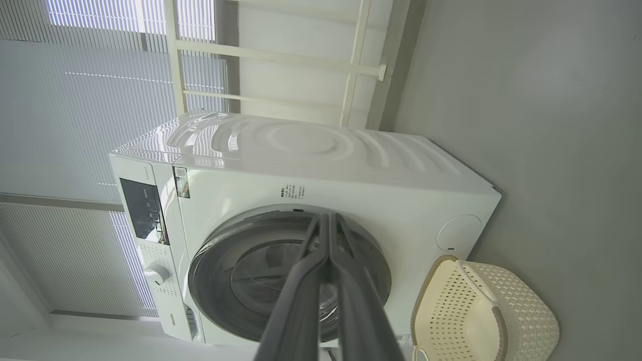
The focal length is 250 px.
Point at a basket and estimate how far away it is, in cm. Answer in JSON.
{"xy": [526, 321], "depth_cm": 35.4}
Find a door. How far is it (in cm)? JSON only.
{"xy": [215, 261], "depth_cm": 50.2}
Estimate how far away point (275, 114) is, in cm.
117.7
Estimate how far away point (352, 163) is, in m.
0.528
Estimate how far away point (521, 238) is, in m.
0.469
